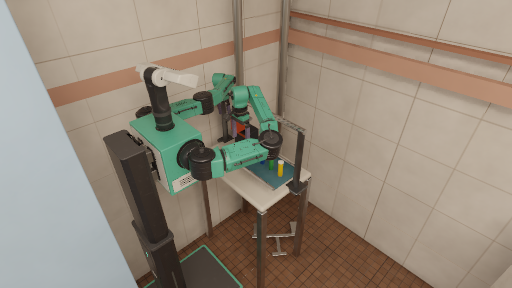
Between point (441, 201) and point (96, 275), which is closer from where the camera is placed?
point (96, 275)

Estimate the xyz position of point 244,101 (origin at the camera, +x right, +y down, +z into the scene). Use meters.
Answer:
(-0.048, -0.178, 1.207)

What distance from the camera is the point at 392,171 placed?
1.775 m

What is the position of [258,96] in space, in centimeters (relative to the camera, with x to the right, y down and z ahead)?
(1.0, -19.4, 117.7)

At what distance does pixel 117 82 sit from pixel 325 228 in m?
1.806

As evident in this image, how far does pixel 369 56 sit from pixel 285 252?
1419 mm

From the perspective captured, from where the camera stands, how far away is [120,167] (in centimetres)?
94.9

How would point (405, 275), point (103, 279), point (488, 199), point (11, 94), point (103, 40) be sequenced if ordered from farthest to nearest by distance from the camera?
point (405, 275) > point (488, 199) > point (103, 40) > point (103, 279) > point (11, 94)

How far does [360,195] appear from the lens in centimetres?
204.7

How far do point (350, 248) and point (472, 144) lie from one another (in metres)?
1.131

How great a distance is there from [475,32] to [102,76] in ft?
5.210

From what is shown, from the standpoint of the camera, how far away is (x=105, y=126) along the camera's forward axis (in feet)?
4.368

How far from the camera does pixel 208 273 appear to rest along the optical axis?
172.2 cm

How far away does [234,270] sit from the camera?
199.5 centimetres

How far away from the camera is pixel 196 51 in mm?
1491

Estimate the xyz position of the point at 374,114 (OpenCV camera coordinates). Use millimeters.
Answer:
(704, -175, 1707)

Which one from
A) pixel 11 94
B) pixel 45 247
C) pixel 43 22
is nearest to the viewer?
pixel 11 94

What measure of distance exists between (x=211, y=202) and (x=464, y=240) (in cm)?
159.3

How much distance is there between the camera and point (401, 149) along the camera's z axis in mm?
1671

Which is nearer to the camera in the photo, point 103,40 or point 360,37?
point 103,40

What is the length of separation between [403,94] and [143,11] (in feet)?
4.391

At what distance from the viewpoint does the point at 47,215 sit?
83.4 cm

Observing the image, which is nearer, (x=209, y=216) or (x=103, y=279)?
(x=103, y=279)
